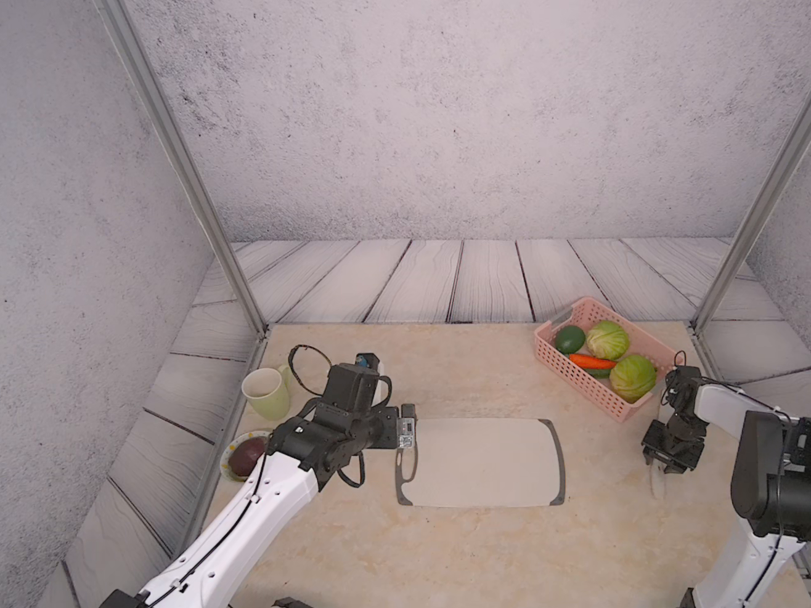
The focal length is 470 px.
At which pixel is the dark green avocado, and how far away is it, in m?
(569, 339), 1.150 m
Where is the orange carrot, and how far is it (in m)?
(587, 362), 1.123 m
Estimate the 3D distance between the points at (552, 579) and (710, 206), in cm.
84.2
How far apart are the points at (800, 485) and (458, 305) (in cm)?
84.7
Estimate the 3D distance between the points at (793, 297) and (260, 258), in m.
1.166
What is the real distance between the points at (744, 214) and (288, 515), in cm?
108.8
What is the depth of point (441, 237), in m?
1.076
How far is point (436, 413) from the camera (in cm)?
107.0
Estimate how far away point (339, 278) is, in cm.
115.8
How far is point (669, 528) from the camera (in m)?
0.887
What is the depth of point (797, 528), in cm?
54.4
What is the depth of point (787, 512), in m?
0.514
